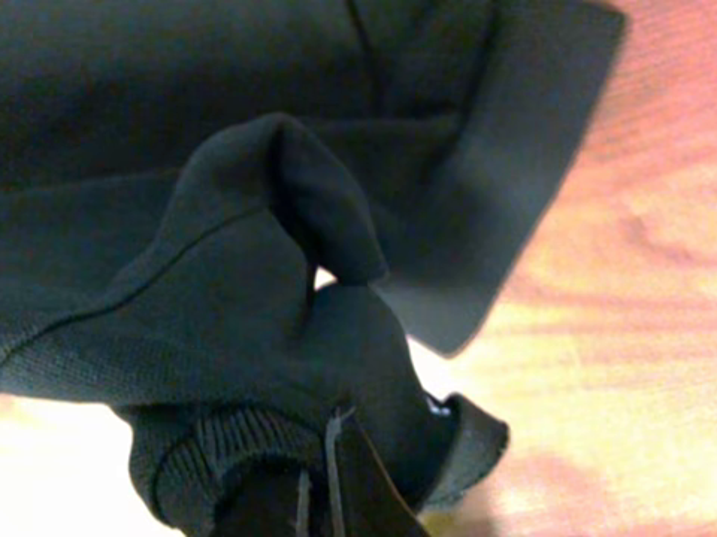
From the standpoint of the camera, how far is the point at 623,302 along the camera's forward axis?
0.952ft

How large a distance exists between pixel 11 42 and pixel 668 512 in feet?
1.546

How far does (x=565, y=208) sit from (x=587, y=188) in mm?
16

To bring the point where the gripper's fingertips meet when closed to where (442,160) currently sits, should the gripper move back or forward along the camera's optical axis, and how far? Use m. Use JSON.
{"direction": "forward", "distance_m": 0.186}

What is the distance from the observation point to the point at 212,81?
0.270 metres

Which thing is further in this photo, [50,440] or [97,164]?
[50,440]

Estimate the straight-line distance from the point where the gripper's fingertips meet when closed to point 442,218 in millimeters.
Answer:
207

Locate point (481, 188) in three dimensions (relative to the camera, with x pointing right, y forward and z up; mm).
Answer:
(69, 281, 45)

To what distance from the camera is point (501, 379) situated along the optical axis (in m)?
0.295

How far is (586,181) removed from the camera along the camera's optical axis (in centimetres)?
28.4

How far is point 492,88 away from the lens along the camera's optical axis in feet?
0.899

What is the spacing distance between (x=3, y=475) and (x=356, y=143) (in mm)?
318

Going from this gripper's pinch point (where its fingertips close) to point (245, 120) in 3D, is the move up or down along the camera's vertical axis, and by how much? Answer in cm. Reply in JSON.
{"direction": "up", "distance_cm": 12.0}

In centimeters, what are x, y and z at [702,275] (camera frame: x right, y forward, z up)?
(19.2, 28.8, -0.4)

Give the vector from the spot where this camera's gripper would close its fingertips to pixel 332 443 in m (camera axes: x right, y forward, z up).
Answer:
(0.004, -0.017, 0.006)

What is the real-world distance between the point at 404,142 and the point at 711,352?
0.695ft

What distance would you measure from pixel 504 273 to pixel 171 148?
0.206m

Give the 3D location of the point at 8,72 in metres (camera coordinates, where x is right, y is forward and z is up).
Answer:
(-0.201, 0.258, 0.113)

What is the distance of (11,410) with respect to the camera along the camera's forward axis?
0.300 metres

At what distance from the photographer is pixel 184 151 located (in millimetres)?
272

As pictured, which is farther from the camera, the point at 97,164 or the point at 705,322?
the point at 705,322

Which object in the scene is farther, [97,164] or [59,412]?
[59,412]

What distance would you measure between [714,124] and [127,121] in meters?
0.328

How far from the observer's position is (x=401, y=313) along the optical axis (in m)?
0.286

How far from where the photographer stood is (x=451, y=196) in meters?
0.282
